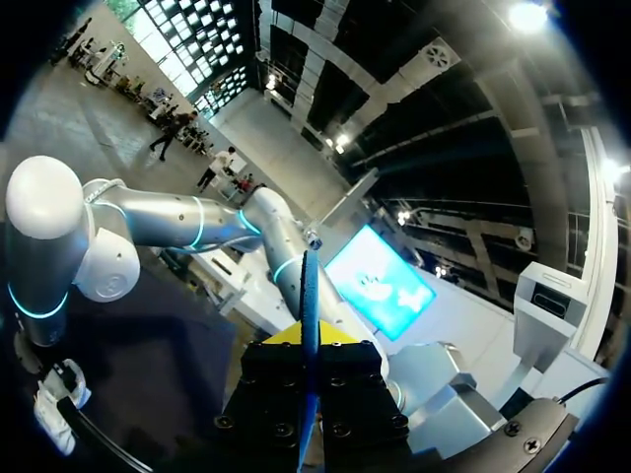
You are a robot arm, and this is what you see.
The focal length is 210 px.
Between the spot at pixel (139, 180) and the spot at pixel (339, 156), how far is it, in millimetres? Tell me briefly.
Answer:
Straight-line distance, the spot at pixel (339, 156) to the spot at pixel (139, 180): 7774mm.
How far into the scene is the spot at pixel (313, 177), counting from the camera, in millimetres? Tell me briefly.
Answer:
The spot at pixel (313, 177) appears at a camera distance of 8890mm.
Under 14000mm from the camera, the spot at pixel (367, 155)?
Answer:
yes
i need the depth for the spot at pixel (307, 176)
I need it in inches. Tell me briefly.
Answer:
The spot at pixel (307, 176) sits 348.6in from the camera.
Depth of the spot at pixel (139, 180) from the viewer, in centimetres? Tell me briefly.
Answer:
From the viewpoint of this photo, the spot at pixel (139, 180) is 259.5cm away.
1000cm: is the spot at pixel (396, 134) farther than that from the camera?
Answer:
no
